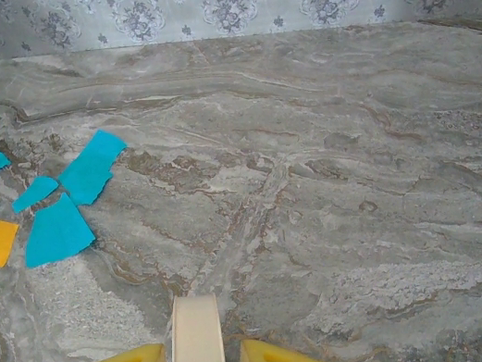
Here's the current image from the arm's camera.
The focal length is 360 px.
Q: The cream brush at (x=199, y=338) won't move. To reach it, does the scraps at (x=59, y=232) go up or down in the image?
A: Down.
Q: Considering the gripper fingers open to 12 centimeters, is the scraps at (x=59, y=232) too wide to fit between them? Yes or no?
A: No.
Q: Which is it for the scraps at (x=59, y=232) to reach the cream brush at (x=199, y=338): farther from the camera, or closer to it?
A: Closer.
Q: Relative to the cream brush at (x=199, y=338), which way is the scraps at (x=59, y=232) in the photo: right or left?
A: Left.
